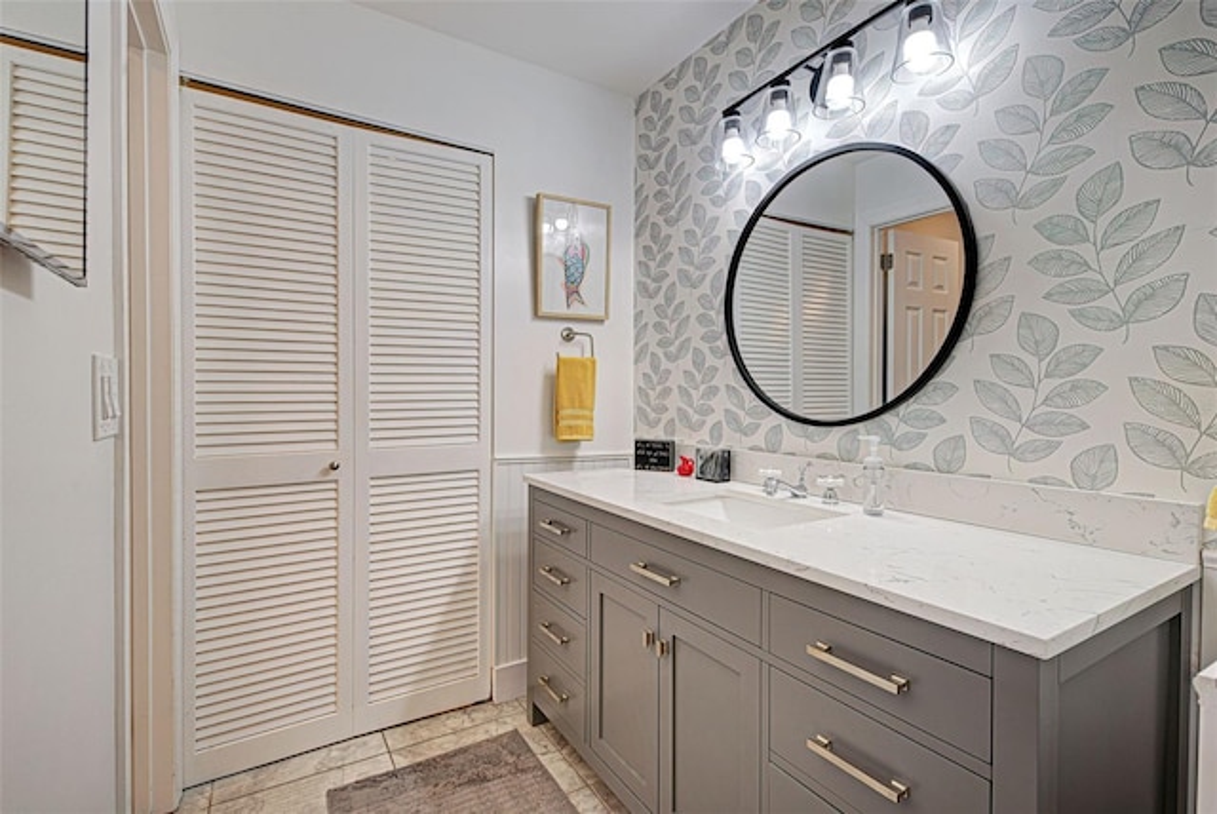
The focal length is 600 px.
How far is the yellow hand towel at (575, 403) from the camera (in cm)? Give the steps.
Endpoints: (576, 356), (573, 441)
Real size ≈ 33.9 cm
Size in the image = √((576 − 573)² + (441 − 356)²) = 85 px
Distance from the camera = focal length × real size ÷ size in the image = 600 × 33.9 ÷ 85 = 239.3 cm
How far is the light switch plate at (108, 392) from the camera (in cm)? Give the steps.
Endpoints: (107, 355), (106, 439)
Real size ≈ 12.5 cm
Size in the image = √((107 − 106)² + (439 − 355)²) = 84 px
Distance from the camera = focal length × real size ÷ size in the image = 600 × 12.5 ÷ 84 = 89.3 cm
